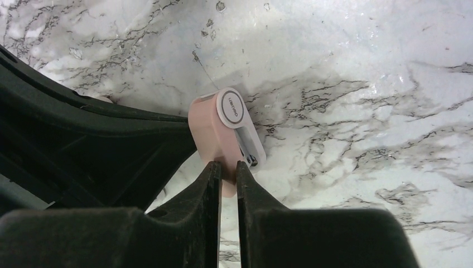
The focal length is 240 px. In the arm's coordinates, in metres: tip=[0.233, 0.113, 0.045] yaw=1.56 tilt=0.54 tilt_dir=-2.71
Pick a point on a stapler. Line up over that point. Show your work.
Stapler: at (212, 131)
Where the gripper would land: (243, 142)
Error right in the picture ≈ -0.009 m
Error up in the picture ≈ 0.023 m
Picture right, in the arm's axes = (cos(yaw), sin(yaw)) = (cos(1.56), sin(1.56)) = (0.011, 1.000)
Picture up, in the arm's axes = (-sin(yaw), cos(yaw)) = (-1.000, 0.011)
Move = error right × picture right + error up × picture up = -0.009 × (0.011, 1.000) + 0.023 × (-1.000, 0.011) = (-0.023, -0.009) m
New position = tip + move = (0.233, 0.113) + (-0.023, -0.009) = (0.210, 0.104) m
Distance to move = √((-0.023)² + (-0.009)²) = 0.025 m
Lined up already (within 0.02 m)? 0.025 ≥ 0.02, so no
